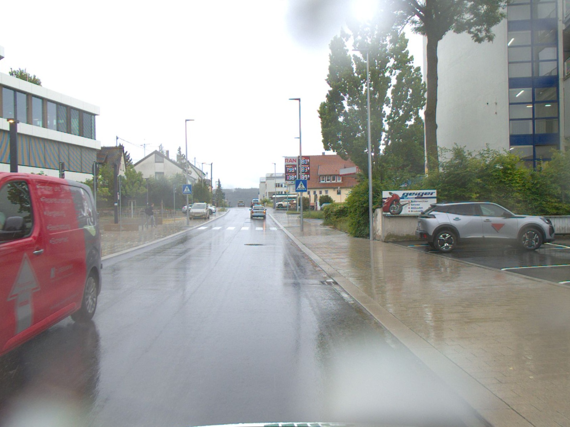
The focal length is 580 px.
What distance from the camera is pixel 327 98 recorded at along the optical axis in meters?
36.9

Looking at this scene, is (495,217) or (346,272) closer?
(346,272)

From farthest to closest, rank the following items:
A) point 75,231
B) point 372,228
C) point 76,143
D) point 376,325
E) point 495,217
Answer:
point 76,143, point 372,228, point 495,217, point 376,325, point 75,231

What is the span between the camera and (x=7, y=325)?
5.06 metres

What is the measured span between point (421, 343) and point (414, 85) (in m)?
32.5

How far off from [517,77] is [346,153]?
481 inches

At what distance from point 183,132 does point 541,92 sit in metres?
25.7

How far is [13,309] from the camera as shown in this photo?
5.18 m

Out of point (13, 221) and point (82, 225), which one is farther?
point (82, 225)

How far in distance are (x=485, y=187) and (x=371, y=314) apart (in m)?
16.8

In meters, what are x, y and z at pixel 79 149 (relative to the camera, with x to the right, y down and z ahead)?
(-24.97, -7.37, 69.81)

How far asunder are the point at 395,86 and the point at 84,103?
152ft

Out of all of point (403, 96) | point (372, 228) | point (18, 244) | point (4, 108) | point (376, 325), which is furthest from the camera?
point (4, 108)

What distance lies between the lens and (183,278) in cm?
4551

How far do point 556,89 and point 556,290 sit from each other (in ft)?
84.6

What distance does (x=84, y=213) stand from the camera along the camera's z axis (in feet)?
24.5

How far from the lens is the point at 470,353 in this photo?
6.12 m

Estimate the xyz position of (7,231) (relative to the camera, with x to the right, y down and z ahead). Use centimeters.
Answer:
(-250, 15, 516)

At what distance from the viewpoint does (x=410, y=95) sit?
123ft

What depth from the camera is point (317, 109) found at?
3832 cm

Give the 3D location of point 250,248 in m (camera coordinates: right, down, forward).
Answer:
(-2.14, 2.05, 35.81)

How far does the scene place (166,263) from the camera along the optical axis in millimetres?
45131

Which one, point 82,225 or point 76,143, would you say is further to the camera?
point 76,143
